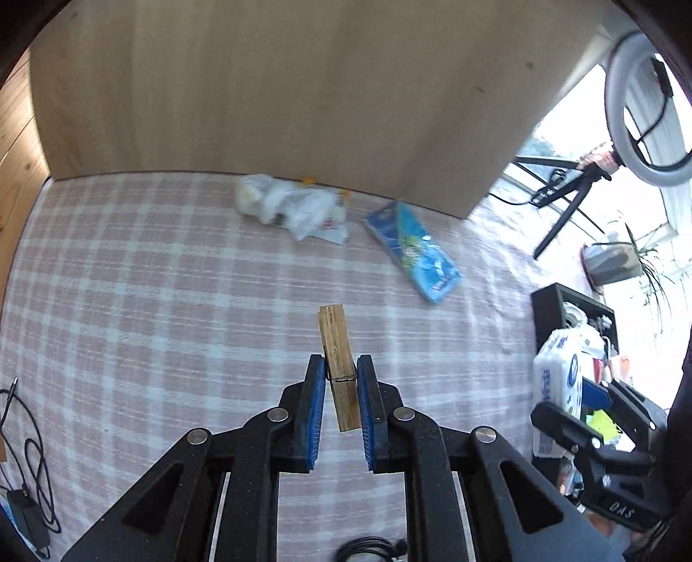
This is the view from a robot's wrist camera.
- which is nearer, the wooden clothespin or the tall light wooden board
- The wooden clothespin
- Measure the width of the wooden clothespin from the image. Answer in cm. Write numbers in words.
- One centimetre
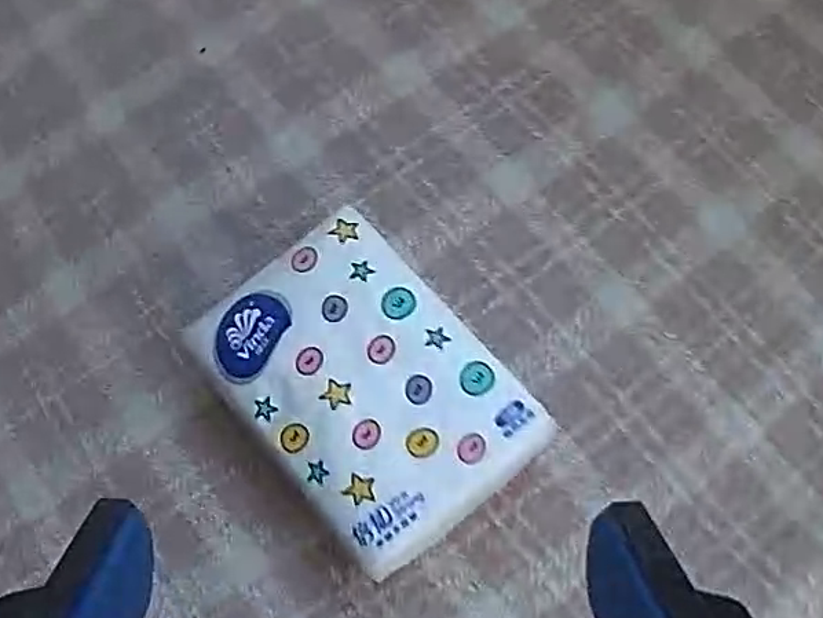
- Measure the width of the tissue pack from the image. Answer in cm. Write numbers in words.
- Five centimetres
